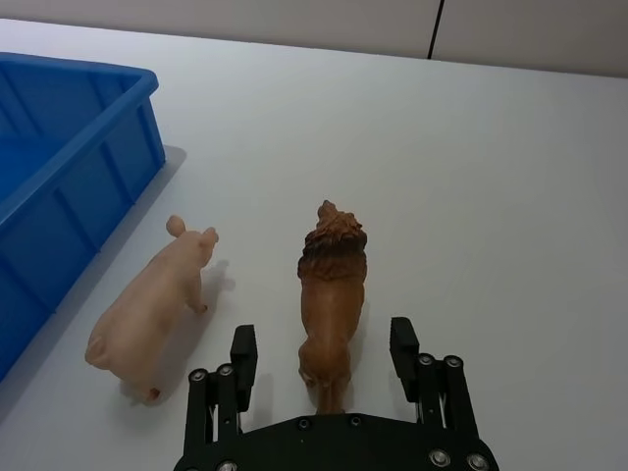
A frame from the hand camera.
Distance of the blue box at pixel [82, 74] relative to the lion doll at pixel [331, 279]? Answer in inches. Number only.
9.9
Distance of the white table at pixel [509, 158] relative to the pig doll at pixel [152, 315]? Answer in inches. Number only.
12.6
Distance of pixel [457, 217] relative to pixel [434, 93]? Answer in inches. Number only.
7.4
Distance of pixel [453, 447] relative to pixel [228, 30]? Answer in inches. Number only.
20.9
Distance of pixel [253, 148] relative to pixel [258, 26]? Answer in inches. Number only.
9.4
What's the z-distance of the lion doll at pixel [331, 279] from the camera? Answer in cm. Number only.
17.2
